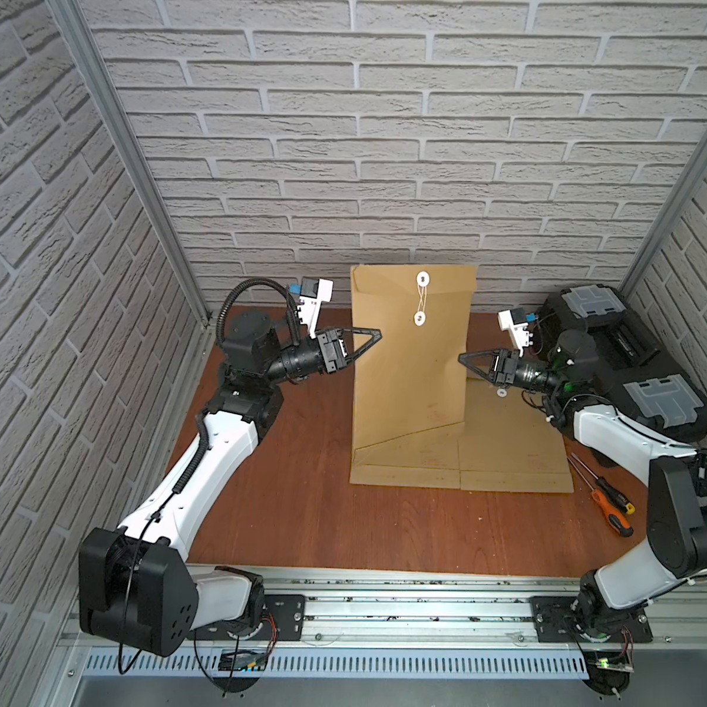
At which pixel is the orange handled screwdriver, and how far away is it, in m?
(623, 528), 0.841 m
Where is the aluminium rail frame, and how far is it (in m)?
(345, 636), 0.742 m
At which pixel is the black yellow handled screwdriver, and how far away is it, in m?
(602, 482), 0.910 m
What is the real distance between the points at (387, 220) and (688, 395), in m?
0.753
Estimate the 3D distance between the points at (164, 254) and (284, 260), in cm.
29.1
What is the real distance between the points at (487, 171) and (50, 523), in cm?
106.6
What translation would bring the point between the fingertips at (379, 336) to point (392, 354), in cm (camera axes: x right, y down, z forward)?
2.0, 2.8, 0.5
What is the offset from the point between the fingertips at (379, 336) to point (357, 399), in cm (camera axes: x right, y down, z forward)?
-3.6, 10.1, 1.3
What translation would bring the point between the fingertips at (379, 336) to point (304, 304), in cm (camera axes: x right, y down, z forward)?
-11.2, -4.7, -3.3
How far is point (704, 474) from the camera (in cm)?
51.0
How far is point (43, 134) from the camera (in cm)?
67.4
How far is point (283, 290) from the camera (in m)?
0.615
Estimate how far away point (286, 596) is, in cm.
77.4
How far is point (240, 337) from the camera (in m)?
0.550
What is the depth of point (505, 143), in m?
0.896
